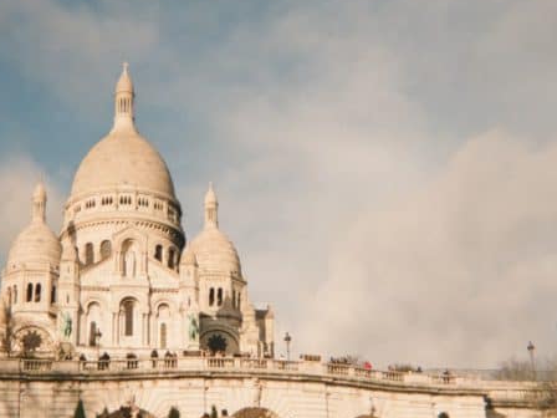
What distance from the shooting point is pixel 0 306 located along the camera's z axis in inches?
2813

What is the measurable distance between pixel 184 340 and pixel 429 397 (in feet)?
85.9

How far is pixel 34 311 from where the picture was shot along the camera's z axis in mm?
72742

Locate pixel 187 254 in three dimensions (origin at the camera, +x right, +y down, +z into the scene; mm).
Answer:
(-6952, 3461, 71716)

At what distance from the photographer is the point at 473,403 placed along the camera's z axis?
153 ft

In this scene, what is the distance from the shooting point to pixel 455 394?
46614 millimetres

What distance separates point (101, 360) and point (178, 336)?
27.6 meters

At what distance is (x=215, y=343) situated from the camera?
73.0 m

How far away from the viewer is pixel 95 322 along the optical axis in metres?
69.4

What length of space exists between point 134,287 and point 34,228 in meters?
13.3

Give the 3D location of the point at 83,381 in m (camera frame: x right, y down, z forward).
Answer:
(-8.51, 7.54, 40.71)

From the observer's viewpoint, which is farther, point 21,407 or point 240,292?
point 240,292

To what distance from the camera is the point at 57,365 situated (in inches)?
1617

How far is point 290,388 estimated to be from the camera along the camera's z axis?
41.3 metres

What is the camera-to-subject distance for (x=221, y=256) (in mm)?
77848

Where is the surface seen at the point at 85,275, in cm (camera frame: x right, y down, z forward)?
(-1477, 508, 7152)

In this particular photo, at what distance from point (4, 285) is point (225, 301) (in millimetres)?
18099

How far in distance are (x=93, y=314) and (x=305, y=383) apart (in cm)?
3171

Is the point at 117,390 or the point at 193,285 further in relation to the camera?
the point at 193,285

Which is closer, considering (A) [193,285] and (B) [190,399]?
(B) [190,399]

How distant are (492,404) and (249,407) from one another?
15419mm
